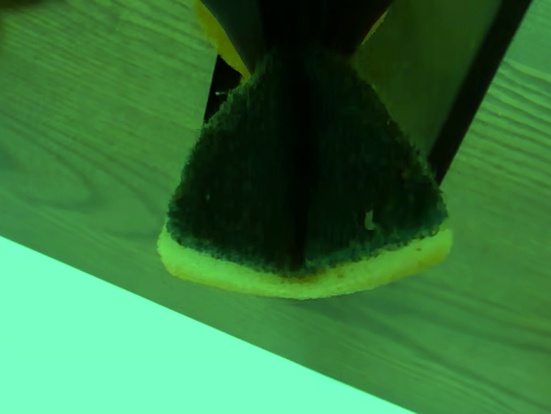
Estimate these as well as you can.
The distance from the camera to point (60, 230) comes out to four hundred thirty-five millimetres.
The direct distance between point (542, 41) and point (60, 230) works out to four hundred ninety-two millimetres.
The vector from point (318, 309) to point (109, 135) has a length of two hundred seventy-two millimetres.
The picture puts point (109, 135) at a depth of three hundred seventy-three millimetres.
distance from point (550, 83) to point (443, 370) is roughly two hundred eighty-four millimetres
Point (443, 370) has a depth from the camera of three hundred seventy-two millimetres.
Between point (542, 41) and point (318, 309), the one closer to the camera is point (542, 41).
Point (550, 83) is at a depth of two hundred sixty millimetres.
